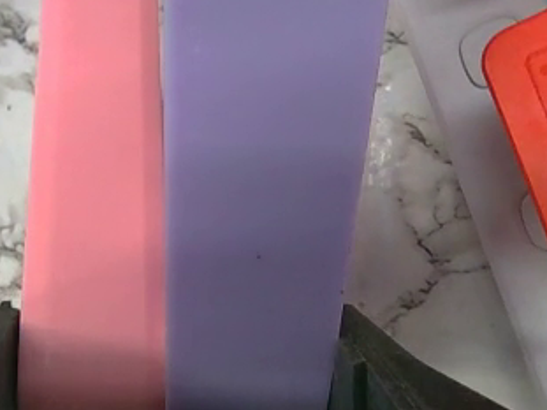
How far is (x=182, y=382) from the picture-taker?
124 mm

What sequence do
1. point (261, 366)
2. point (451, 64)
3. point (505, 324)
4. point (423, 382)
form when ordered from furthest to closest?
point (505, 324)
point (451, 64)
point (261, 366)
point (423, 382)

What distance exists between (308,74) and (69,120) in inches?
2.91

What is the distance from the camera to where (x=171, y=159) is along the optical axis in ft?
0.337

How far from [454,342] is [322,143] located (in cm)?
12.4

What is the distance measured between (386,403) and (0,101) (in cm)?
24.8

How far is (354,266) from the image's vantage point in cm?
22.0

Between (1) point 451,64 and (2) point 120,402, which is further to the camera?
(1) point 451,64

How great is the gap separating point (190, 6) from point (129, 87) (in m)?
0.070

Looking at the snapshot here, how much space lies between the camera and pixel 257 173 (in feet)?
0.339

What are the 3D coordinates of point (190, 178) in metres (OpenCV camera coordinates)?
(-0.013, -0.004, 0.104)

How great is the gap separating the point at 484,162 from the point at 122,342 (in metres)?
0.100

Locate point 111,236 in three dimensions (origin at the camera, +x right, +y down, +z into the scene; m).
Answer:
(-0.033, 0.007, 0.140)

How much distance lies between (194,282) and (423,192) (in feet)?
0.375

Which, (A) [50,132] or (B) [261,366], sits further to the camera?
(A) [50,132]

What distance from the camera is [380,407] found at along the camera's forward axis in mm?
99

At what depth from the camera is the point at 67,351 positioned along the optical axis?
0.128 m

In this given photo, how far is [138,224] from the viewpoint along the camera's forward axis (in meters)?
0.142

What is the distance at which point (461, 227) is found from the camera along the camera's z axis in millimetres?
206

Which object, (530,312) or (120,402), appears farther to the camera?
(530,312)

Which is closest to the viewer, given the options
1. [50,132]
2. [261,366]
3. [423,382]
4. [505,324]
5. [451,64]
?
[423,382]

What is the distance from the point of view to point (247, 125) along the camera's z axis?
0.327ft

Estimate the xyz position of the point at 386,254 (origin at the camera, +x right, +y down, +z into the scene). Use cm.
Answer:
(3.4, 1.5, 21.5)
